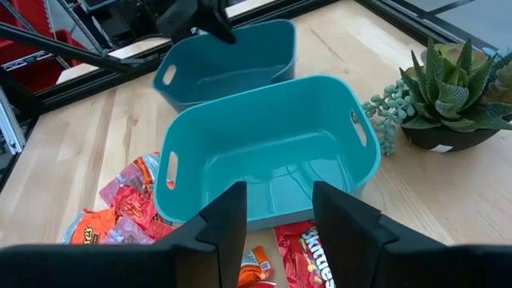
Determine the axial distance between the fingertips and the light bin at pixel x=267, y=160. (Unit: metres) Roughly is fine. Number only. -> 0.20
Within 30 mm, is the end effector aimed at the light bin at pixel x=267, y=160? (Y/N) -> N
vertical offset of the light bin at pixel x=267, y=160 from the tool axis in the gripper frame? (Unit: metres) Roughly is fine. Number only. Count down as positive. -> 0.08
